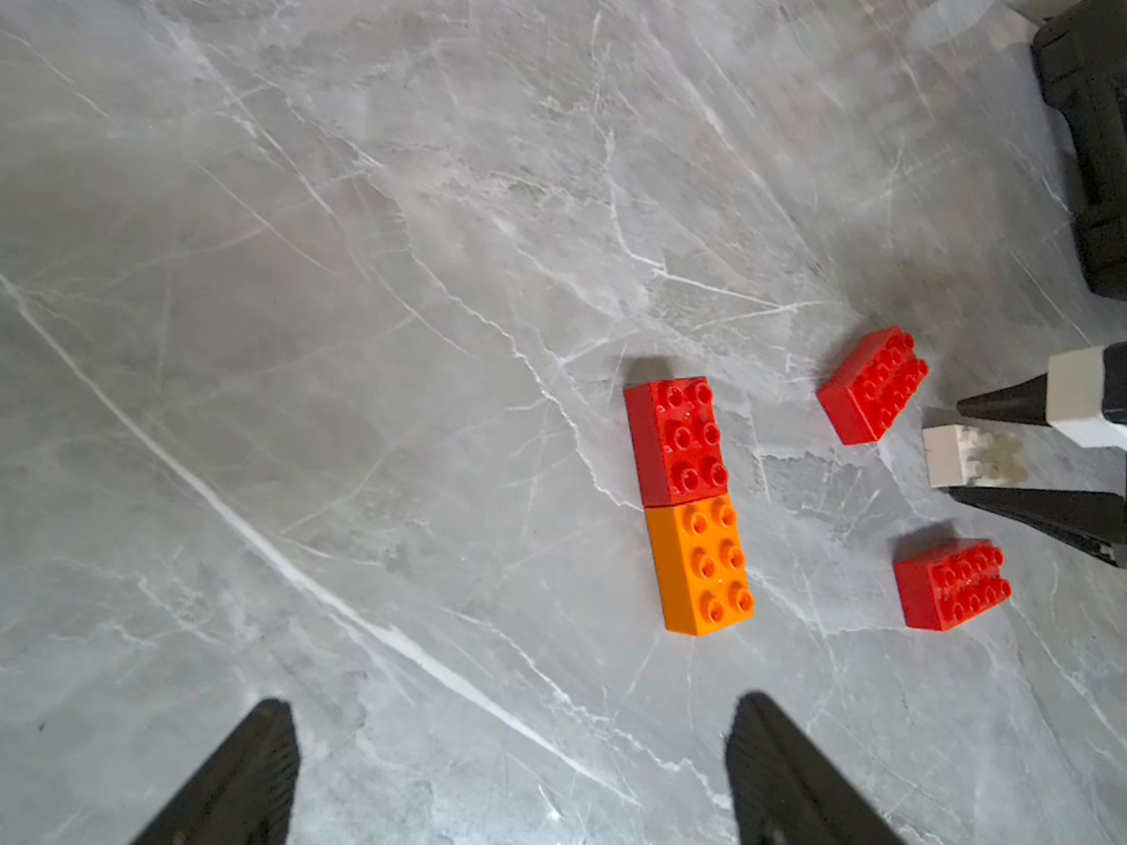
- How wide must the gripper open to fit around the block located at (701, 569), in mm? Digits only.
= 38
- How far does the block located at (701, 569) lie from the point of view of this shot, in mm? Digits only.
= 255
